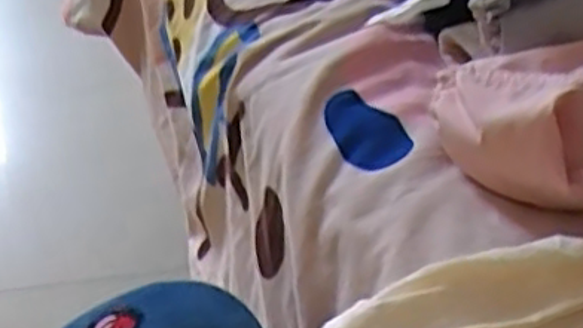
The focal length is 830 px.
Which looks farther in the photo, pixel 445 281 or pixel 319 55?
pixel 319 55

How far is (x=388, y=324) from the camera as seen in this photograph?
349mm

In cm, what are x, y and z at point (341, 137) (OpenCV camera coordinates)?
(2.7, -1.4, 44.7)

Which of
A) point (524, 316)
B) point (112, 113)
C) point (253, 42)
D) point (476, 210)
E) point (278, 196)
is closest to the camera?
point (524, 316)

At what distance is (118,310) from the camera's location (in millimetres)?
362

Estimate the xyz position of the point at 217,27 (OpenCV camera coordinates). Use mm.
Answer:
(-51, -95, 583)

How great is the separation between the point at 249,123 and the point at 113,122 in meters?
0.923

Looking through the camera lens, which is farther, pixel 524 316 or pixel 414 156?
pixel 414 156

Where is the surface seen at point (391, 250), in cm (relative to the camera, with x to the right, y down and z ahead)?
(4.7, 4.0, 38.5)

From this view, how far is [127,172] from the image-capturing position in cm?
149.6

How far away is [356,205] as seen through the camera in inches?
16.24

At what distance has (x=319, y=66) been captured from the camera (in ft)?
1.610

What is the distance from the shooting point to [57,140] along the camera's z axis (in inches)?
62.46

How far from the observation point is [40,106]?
1.510 meters

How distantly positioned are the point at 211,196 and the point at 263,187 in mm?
128

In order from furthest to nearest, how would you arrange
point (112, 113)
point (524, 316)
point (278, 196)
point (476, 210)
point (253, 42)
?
point (112, 113) > point (253, 42) > point (278, 196) > point (476, 210) > point (524, 316)

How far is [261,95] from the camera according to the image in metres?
0.508

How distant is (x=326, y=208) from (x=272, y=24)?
163 millimetres

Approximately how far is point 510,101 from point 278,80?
0.521ft

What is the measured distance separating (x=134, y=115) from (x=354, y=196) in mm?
963

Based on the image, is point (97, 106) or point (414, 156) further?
point (97, 106)

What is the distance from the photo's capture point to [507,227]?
1.270 feet
